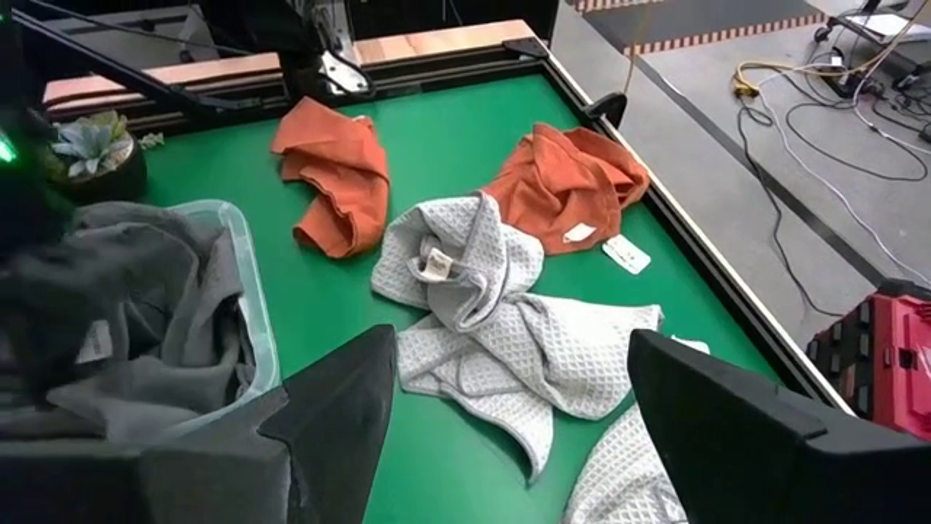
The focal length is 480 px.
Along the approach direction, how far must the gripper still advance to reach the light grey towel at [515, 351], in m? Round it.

0.28

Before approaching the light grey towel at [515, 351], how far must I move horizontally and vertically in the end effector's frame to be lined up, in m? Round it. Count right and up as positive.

(0.03, -0.17)

